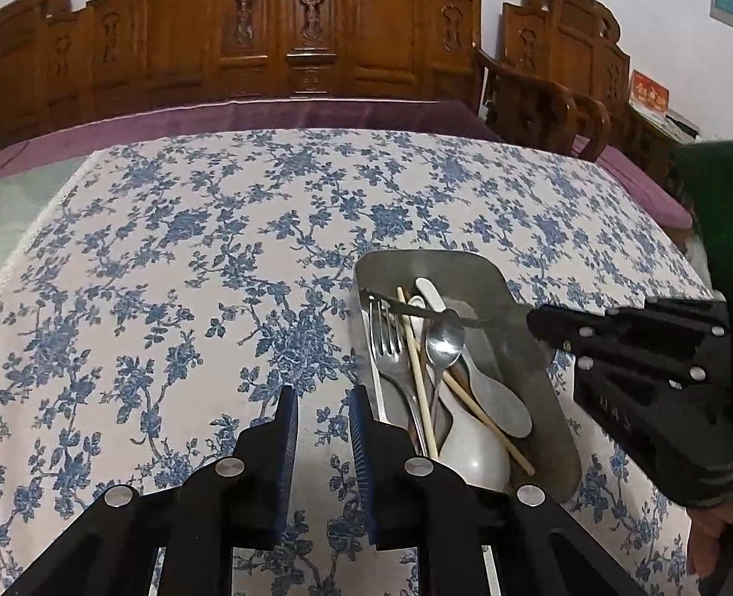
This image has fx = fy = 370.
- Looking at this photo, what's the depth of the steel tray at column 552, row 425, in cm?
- Roughly 21.1 centimetres from the viewpoint.
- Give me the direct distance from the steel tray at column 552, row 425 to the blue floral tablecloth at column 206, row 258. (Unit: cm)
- Somewhere around 33.1 centimetres.
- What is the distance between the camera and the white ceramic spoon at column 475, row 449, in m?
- 0.216 metres, roughly.
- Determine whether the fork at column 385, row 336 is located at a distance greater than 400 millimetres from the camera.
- nope
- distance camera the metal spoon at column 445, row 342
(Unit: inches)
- Somewhere near 10.6 inches.
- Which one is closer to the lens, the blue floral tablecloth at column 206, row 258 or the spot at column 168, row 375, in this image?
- The spot at column 168, row 375, it seems.
